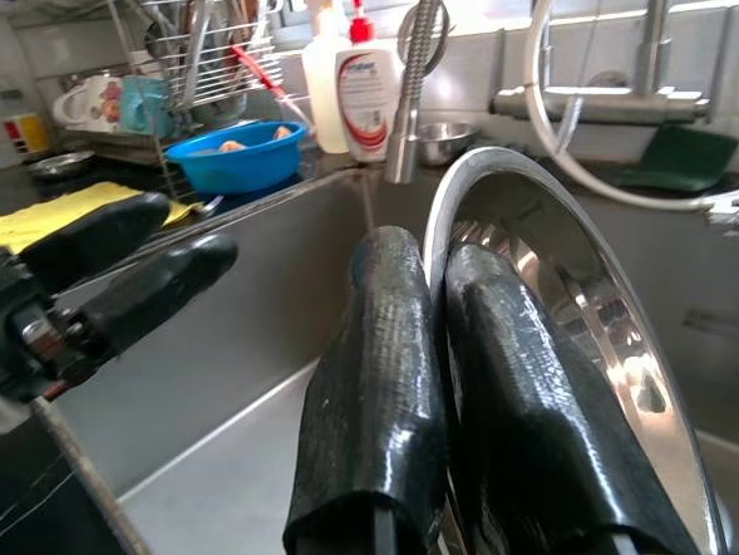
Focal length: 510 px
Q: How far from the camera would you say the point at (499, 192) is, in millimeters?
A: 160 millimeters
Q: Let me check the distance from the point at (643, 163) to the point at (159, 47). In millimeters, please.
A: 577 millimeters
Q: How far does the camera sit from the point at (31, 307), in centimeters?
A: 20.4 centimeters
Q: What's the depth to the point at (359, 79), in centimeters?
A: 57.1 centimeters
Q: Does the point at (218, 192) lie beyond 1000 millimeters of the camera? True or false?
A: false
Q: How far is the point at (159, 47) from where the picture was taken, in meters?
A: 0.631 meters
